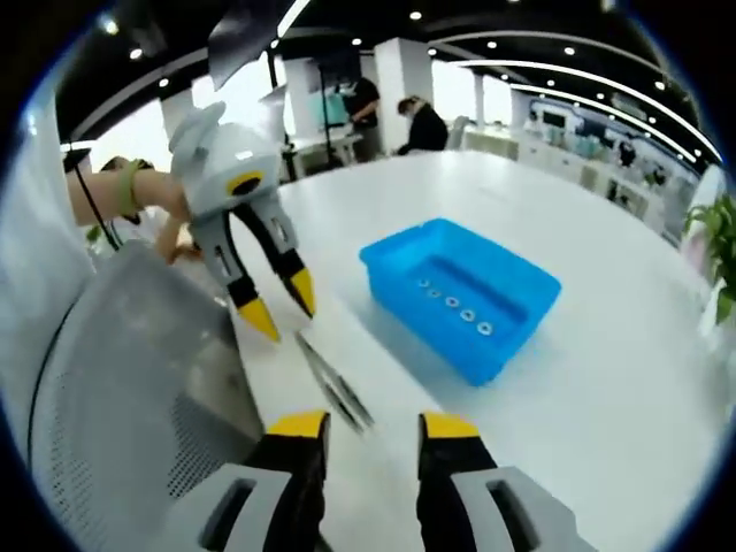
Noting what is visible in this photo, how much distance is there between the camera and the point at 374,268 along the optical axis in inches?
9.00

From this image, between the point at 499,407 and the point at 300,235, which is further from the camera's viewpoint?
the point at 300,235

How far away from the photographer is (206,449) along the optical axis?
0.13 meters

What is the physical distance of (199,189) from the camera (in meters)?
0.12

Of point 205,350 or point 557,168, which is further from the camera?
point 557,168

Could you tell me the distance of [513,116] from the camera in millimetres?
3672

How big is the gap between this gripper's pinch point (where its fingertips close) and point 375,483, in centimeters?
6.6

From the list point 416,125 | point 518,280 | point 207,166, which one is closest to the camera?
point 207,166

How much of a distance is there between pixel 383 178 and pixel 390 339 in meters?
0.53

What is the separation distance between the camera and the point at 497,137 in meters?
2.37

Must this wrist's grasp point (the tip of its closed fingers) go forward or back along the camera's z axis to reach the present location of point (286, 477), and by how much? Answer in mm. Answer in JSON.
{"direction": "back", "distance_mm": 73}

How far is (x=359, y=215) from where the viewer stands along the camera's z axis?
1.429 feet

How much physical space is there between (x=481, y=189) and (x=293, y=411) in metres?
0.60

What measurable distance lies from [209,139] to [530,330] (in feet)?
0.86

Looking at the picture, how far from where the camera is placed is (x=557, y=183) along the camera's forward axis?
2.006 feet

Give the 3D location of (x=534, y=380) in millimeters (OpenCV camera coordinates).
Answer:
(142, 74, 168)

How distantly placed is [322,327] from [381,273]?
0.08 metres

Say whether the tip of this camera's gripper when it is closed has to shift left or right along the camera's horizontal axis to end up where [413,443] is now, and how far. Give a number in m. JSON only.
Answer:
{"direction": "right", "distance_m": 0.026}

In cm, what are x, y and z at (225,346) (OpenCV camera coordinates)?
(-16.4, 5.9, 23.7)

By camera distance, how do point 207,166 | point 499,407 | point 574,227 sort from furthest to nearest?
point 574,227
point 499,407
point 207,166

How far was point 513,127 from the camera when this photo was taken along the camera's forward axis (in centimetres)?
380.6

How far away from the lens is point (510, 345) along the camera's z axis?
0.14 meters

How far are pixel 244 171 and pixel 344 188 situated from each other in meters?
0.49

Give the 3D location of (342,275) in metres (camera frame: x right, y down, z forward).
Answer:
(-0.036, -0.024, 0.301)

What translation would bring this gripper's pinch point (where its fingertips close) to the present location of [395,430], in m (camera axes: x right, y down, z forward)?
(0.014, 0.038, 0.032)

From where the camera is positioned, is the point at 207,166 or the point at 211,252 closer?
the point at 207,166

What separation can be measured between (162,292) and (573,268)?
529 millimetres
